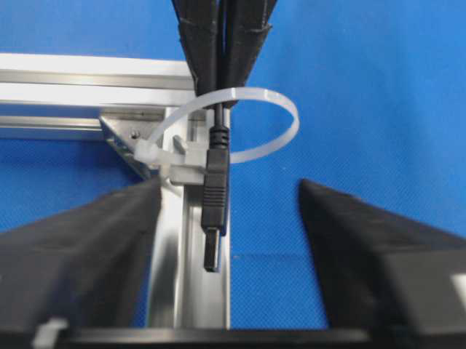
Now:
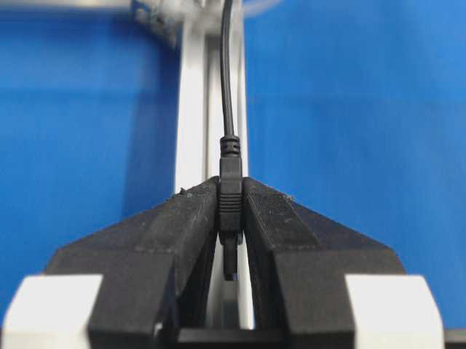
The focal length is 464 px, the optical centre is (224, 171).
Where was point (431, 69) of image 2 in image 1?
[449, 213]
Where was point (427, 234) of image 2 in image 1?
out of view
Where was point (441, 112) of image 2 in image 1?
hidden
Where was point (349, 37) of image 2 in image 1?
[355, 170]
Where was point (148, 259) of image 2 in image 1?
on the gripper
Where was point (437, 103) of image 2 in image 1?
hidden
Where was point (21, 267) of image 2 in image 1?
out of view
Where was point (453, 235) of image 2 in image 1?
out of view
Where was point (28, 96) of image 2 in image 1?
out of view
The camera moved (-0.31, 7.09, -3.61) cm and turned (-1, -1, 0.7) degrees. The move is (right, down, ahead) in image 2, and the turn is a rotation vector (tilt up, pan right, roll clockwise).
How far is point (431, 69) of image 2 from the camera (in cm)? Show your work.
Same point in image 1: (449, 213)
Lens distortion: small
With the camera's turn undone = (449, 213) rotated by (1, 1, -0.7) degrees = (459, 202)
Parallax in y = 202 - 69 = 133 px
Pixels from centre = 202 - 171 = 31 px
Depth = (focal length * move down - pixels from centre * move ahead) / parallax = (464 * 7.09 - 31 * (-3.61)) / 133 = (3289.76 - (-111.91)) / 133 = 3401.67 / 133 = 25.6 cm
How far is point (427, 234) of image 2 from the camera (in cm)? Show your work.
Same point in image 1: out of view, so can't triangulate
Depth by eye ~ 20.2 cm
